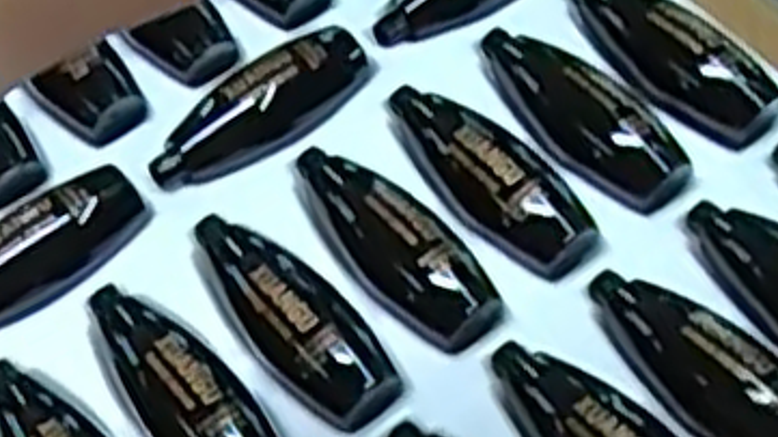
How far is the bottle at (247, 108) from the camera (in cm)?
54.0
